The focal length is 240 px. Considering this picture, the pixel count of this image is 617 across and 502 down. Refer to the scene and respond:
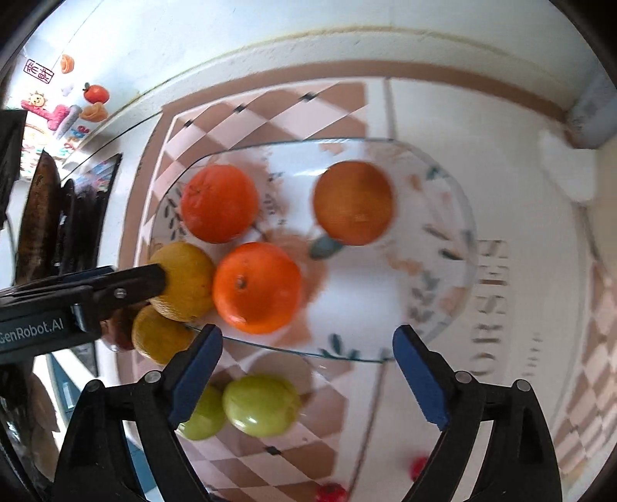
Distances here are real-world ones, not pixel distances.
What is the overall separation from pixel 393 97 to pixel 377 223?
0.161 metres

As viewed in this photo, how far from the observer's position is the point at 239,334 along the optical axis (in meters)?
0.168

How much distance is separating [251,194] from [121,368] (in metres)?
0.312

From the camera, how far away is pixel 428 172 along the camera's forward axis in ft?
0.480

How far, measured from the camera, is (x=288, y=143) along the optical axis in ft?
0.573

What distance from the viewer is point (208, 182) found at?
0.506ft

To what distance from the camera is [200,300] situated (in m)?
0.160

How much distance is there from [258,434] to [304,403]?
0.051m

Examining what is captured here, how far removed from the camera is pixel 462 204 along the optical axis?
13.5 cm

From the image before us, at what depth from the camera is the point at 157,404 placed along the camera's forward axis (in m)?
0.055

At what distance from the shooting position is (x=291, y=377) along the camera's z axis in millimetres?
181

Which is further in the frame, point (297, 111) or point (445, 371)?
point (297, 111)

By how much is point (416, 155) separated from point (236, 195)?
0.133 m

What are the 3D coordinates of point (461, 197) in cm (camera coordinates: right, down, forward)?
(10.7, -4.5, 13.5)

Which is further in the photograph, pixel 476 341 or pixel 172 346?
pixel 172 346

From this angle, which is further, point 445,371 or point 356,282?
point 356,282

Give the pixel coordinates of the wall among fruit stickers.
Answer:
(95, 94)

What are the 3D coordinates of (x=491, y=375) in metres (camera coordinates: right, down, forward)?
(0.155, 0.094, 0.138)
